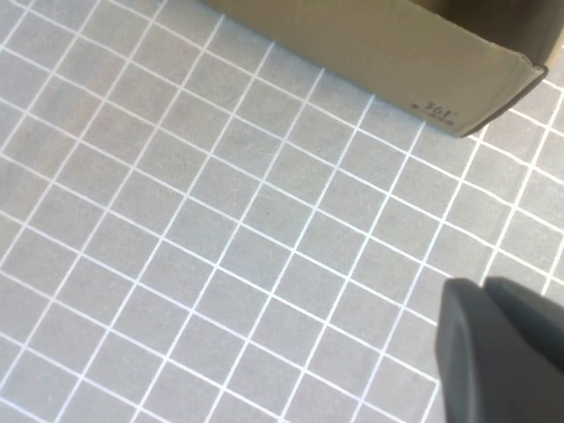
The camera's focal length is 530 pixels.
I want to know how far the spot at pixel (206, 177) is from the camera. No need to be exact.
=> 17 inches
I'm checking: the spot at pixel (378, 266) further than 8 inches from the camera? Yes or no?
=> yes
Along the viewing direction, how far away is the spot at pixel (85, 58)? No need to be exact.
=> 17 inches
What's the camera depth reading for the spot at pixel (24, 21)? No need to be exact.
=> 17 inches
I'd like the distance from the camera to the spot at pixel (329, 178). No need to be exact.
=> 17 inches
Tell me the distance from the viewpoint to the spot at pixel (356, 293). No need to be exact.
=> 16 inches
